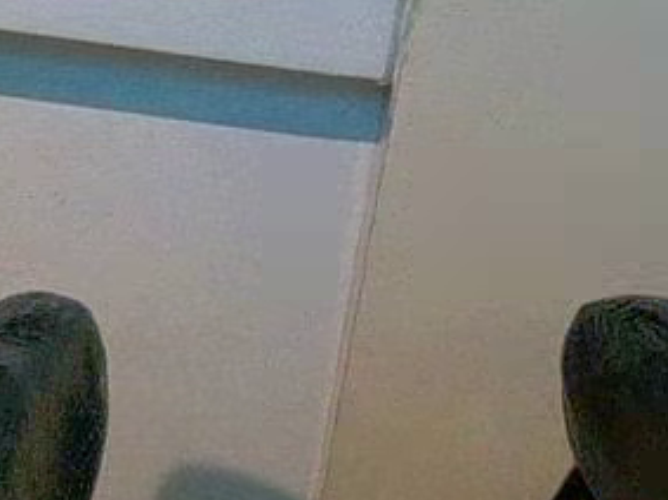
| sensor-to-point at (x=171, y=208) distance | 0.297 m. |
| the point at (x=381, y=399) distance from lens | 0.350 m. |
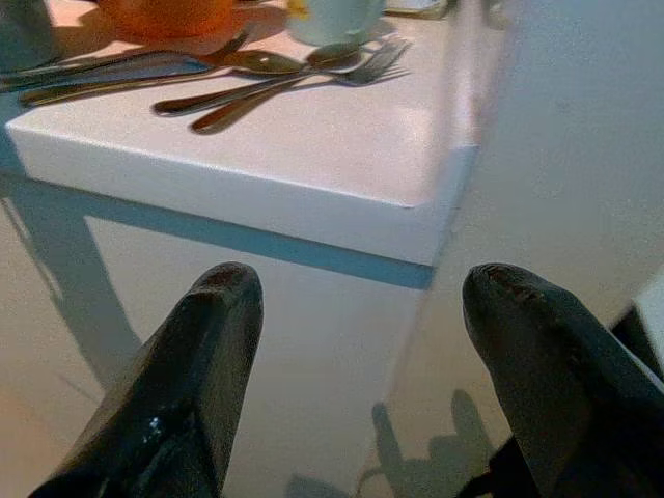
| sensor-to-point at (x=206, y=158) distance | 0.216 m. |
| the point at (x=448, y=111) distance from lens | 0.225 m. |
